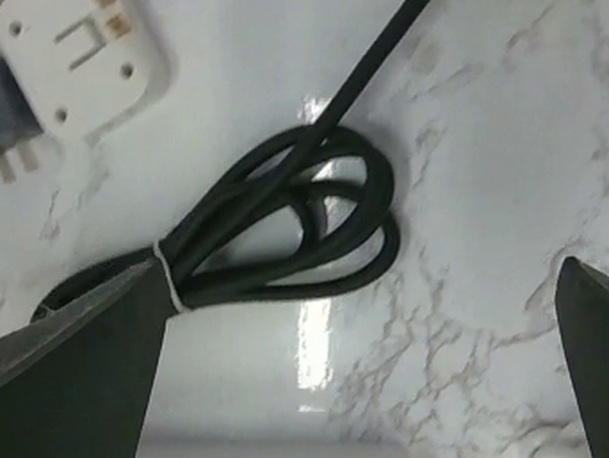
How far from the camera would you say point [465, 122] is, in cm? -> The camera is 25.0 cm from point [465, 122].
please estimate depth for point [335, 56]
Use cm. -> About 26.2 cm from the camera.
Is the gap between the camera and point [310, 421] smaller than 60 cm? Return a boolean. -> true
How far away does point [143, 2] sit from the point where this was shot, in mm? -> It's roughly 284 mm from the lens.
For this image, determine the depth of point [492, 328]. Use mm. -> I'd say 262 mm.
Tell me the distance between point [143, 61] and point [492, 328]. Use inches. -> I'd say 6.7 in.
